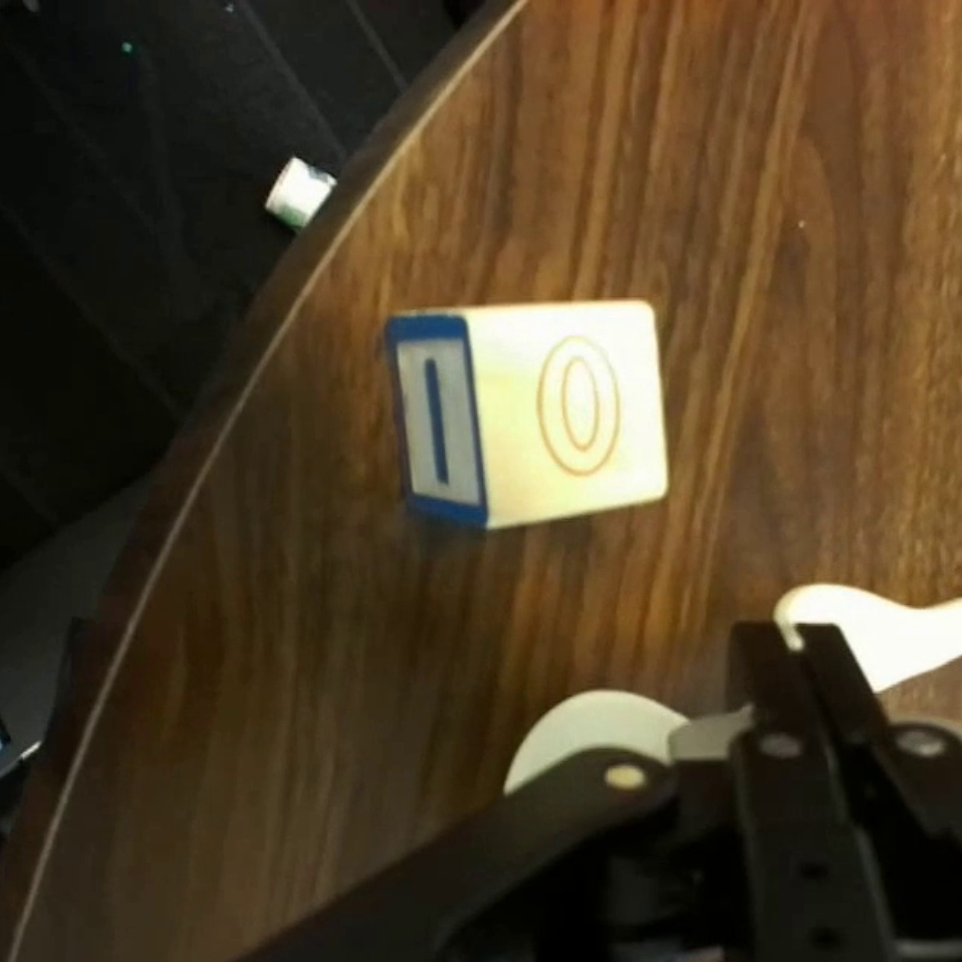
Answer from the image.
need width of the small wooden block 0.041m.
